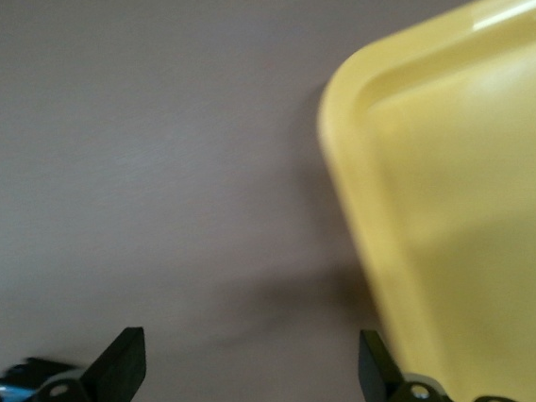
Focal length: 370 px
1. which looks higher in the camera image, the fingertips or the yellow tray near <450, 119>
The yellow tray near <450, 119>.
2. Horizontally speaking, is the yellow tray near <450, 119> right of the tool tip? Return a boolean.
True
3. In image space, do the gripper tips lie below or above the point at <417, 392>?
Above.
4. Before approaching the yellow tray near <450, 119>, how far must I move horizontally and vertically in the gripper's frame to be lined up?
10.5 centimetres to the right, 10.2 centimetres up.
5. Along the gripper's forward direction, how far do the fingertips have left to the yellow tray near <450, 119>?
Approximately 4.6 centimetres.
